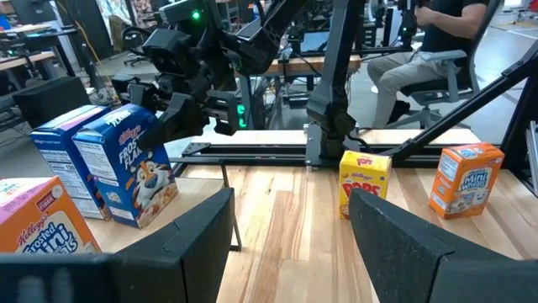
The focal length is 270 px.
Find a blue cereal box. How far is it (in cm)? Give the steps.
Location: (129, 169)
Edges: (107, 114), (158, 213)
Size in the image = √((158 − 107)² + (213 − 114)²) = 111 px
Actual size ≈ 12.8 cm
Depth = focal length × actual size ÷ size in the image = 270 × 12.8 ÷ 111 = 31.1 cm
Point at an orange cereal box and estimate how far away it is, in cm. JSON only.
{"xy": [44, 227], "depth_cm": 18.9}
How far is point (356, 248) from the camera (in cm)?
43.8
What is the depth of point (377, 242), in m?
0.08
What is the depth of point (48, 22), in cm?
341.7
